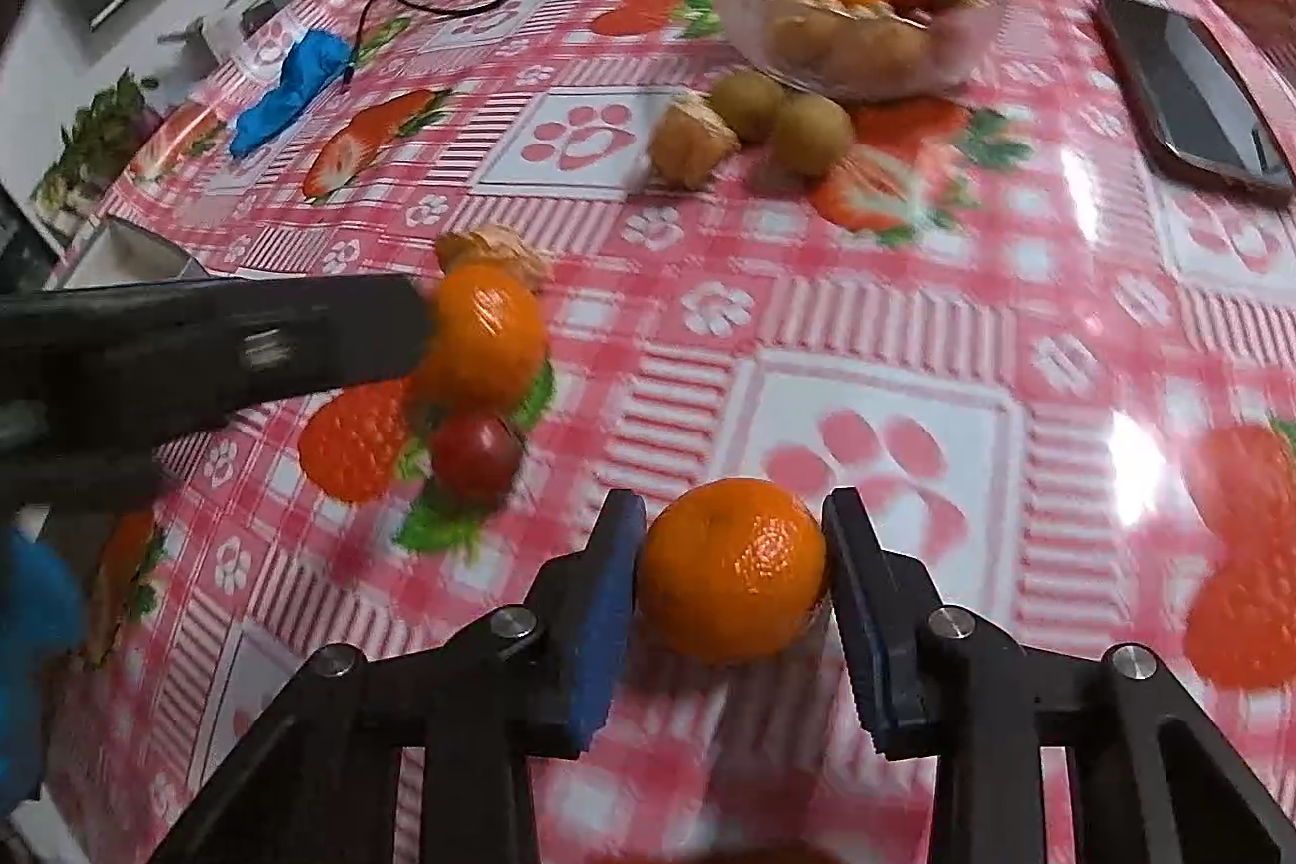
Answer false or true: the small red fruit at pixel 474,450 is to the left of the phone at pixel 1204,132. true
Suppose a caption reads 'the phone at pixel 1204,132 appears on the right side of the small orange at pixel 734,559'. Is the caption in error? no
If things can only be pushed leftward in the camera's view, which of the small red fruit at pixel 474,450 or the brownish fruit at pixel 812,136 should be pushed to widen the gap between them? the small red fruit
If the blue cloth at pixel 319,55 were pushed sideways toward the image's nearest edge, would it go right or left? left
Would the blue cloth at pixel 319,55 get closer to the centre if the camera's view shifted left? yes
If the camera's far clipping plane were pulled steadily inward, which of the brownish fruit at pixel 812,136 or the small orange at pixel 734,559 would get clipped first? the brownish fruit
